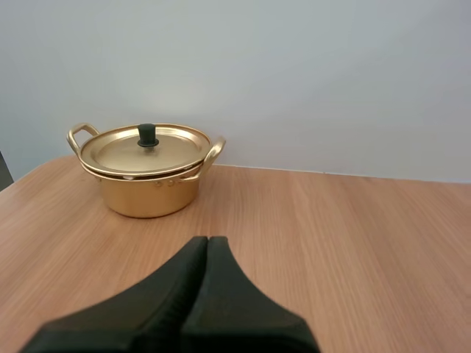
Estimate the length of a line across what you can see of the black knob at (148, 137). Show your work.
Actual size: about 3.1 cm
Edge pixels: (148, 123), (148, 147)
Apparent size = 147 - 123 = 24 px
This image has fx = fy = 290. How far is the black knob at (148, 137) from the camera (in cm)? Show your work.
Depth = focal length * actual size / apparent size = 290 * 3.1 / 24 = 37.5 cm
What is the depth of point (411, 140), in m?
0.47
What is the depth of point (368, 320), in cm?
25.6
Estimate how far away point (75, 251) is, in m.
0.31
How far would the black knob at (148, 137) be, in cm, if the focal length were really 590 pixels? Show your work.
Depth = focal length * actual size / apparent size = 590 * 3.1 / 24 = 76.2 cm
